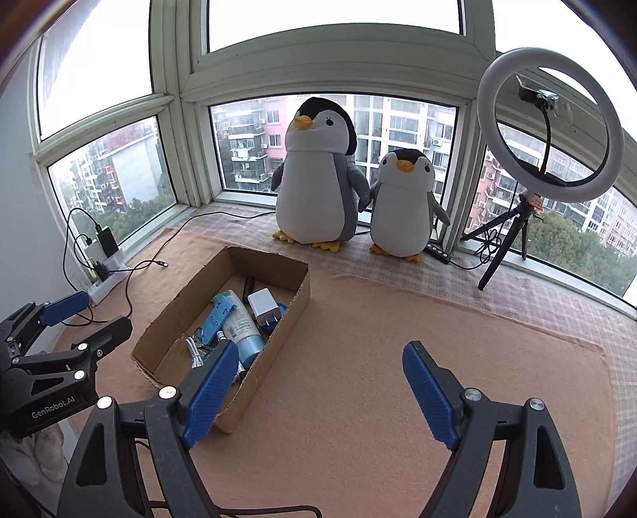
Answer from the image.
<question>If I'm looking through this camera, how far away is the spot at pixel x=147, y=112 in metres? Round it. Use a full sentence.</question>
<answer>The estimated depth of the spot at pixel x=147, y=112 from the camera is 0.43 m.</answer>
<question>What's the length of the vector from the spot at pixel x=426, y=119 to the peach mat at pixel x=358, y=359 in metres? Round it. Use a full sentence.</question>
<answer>Measured point to point, the spot at pixel x=426, y=119 and the peach mat at pixel x=358, y=359 are 0.46 m apart.</answer>
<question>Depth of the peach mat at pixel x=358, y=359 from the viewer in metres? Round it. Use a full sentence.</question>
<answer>From the lens, the peach mat at pixel x=358, y=359 is about 0.32 m away.</answer>
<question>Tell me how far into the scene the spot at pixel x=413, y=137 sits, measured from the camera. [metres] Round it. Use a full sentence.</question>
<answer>The camera depth at the spot at pixel x=413, y=137 is 0.42 m.</answer>
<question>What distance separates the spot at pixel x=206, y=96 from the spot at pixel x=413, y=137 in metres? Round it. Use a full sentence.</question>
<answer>Between the spot at pixel x=206, y=96 and the spot at pixel x=413, y=137, the distance is 0.52 m.</answer>
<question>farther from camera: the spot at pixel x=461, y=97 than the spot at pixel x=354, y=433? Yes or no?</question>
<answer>yes</answer>
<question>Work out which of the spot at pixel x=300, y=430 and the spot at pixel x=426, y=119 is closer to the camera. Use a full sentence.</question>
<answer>Looking at the spot at pixel x=300, y=430 and the spot at pixel x=426, y=119, the camera sits closer to the spot at pixel x=300, y=430.</answer>
